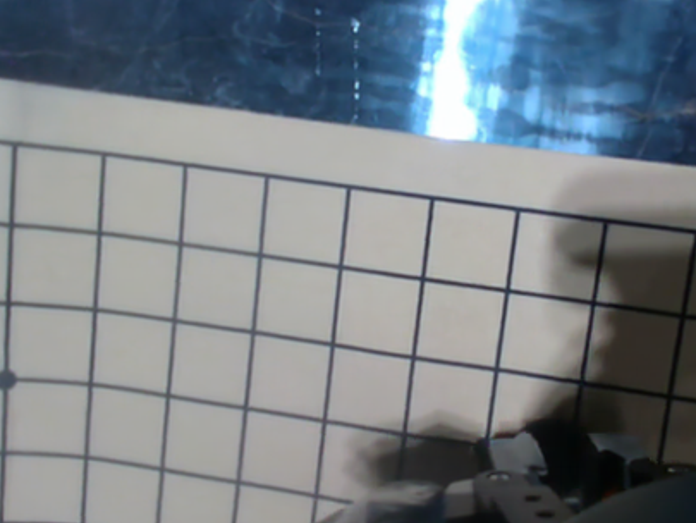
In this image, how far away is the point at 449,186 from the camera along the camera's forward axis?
0.212 m

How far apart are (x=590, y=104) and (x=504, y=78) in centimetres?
2.4

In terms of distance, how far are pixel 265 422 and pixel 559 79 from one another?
127 millimetres

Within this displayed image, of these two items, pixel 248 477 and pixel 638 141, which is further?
pixel 248 477

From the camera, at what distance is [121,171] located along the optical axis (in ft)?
0.762

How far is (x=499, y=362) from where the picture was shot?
21.4 cm

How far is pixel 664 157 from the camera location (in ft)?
0.654

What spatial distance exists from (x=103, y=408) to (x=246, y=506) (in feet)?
0.170

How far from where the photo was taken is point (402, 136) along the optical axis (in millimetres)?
214

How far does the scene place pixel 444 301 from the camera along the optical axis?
0.707 ft

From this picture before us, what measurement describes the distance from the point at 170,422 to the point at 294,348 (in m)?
0.045

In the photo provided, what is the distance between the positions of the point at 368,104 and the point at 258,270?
0.057 meters

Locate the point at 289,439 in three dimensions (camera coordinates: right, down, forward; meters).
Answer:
(-0.017, 0.052, 0.229)

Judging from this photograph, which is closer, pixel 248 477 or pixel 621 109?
pixel 621 109

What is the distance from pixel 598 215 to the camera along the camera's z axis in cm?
20.4

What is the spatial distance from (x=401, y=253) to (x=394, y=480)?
0.066 metres

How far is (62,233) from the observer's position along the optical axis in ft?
0.780

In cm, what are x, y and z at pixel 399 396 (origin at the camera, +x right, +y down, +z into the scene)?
(1.5, 3.9, 22.1)

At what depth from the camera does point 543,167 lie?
20.6 cm

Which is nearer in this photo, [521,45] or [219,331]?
[521,45]

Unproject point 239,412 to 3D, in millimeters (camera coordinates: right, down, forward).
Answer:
(-32, 44, 232)
